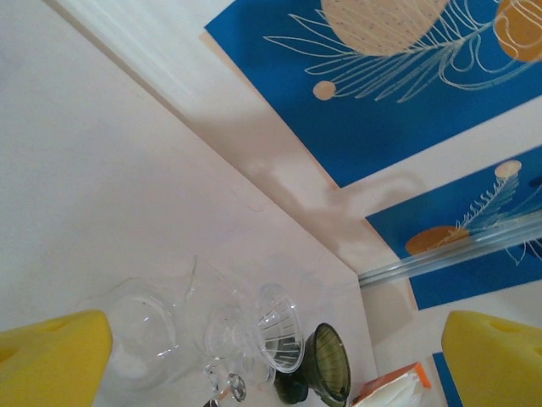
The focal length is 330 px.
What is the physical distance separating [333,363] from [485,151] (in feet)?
1.625

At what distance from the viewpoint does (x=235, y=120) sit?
58.0 centimetres

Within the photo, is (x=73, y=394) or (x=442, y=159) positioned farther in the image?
(x=442, y=159)

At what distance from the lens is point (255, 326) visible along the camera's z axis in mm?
483

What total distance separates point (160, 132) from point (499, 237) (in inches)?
33.25

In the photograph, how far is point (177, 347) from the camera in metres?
0.369

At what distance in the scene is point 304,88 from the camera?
538 mm

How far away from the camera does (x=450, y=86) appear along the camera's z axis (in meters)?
0.541

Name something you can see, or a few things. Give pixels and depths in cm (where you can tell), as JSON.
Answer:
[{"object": "clear glass vessel", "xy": [144, 331]}, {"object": "clear dripper", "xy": [279, 326]}, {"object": "green dripper", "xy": [330, 365], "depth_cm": 51.0}, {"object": "orange pack", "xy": [389, 392], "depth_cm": 62.9}]

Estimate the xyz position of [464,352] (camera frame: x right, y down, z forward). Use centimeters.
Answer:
(4.9, 3.8, 8.4)

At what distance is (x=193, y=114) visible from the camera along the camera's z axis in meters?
0.567

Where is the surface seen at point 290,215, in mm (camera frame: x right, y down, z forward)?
(44, 30, 783)

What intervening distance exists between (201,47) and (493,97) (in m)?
0.486

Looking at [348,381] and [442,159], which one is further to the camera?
[442,159]

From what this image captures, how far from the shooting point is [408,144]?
0.630m

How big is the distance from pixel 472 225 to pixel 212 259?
68.7 centimetres

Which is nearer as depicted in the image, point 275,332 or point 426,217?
point 275,332

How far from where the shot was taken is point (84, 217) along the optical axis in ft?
1.113
